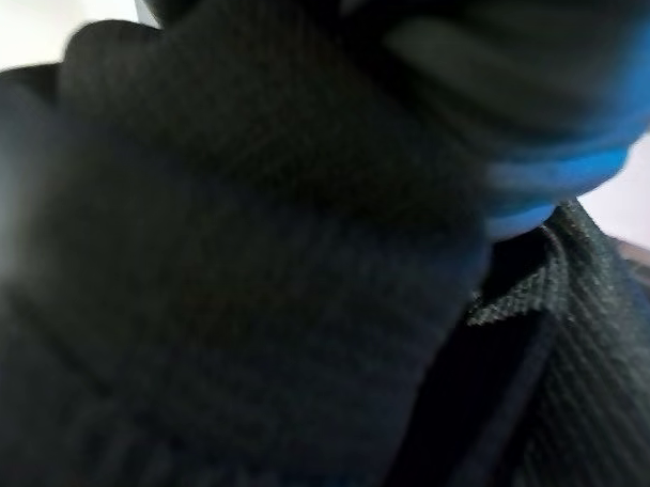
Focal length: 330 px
(1) How far back from the lens is the surface at column 212, row 270?
Solution: 2.5 inches
(2) At what distance from the camera does the surface at column 306, row 413 appear?
Solution: 2.5 inches
(3) Please report the distance between the lens and the surface at column 333, row 363.
Solution: 2.6 inches
(4) Any idea how far the surface at column 305, row 437 is from the surface at column 188, row 207?
Solution: 2.0 inches
(5) From the camera's point of view, is the surface at column 336, row 291 more than 2 inches away?
Solution: yes
(6) How far away from the viewer does the surface at column 188, row 207 sit?
Solution: 2.5 inches
